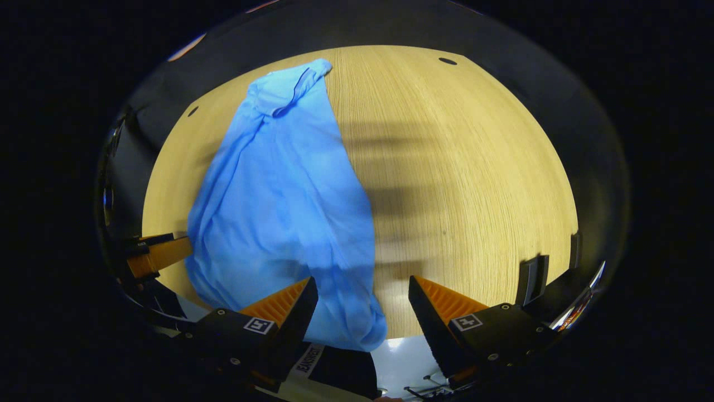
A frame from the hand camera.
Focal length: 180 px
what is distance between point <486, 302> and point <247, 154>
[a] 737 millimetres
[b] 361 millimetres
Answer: [b] 361 millimetres
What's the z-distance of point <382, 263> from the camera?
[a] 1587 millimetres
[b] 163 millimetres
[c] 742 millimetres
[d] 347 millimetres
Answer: [b] 163 millimetres
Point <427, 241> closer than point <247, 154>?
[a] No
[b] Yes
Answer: [b] Yes
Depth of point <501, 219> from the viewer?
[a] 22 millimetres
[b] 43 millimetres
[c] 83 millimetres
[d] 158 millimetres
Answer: [d] 158 millimetres
